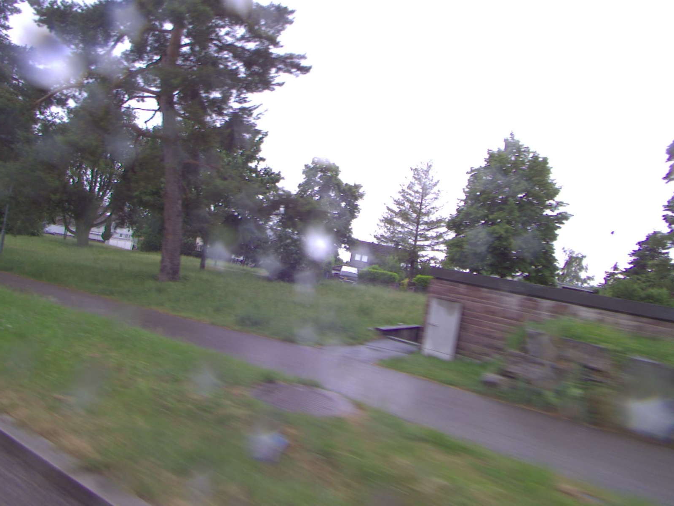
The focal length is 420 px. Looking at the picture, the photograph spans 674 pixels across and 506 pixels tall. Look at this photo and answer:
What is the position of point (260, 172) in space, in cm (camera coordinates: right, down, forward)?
(-482, -489, 2628)

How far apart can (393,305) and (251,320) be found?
374 inches

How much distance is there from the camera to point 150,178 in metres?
11.8

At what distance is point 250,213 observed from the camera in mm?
12546

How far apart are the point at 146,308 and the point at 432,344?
6.54 meters

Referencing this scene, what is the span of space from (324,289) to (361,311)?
8.66m

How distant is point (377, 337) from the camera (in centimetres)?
995

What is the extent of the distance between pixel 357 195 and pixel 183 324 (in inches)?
922

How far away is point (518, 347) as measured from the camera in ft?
20.3

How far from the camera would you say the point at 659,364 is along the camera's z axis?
516 cm

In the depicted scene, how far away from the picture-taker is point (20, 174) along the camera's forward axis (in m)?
10.6

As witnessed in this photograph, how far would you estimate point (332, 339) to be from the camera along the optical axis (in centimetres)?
838

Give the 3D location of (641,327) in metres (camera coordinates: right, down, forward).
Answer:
(5.01, 1.19, 7.00)

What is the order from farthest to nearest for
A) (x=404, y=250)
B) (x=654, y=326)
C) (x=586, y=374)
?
(x=404, y=250)
(x=654, y=326)
(x=586, y=374)

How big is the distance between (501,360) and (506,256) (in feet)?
59.7

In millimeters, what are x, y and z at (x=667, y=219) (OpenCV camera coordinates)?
(16838, -1622, 21890)

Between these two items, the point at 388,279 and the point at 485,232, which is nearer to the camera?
the point at 485,232

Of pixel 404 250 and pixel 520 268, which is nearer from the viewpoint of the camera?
pixel 520 268

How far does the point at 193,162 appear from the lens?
50.6 feet

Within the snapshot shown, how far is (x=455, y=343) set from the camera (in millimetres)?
8138

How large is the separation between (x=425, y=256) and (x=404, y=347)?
126 feet

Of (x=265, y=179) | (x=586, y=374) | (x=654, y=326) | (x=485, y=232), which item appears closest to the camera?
(x=586, y=374)

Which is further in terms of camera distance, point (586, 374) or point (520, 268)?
point (520, 268)
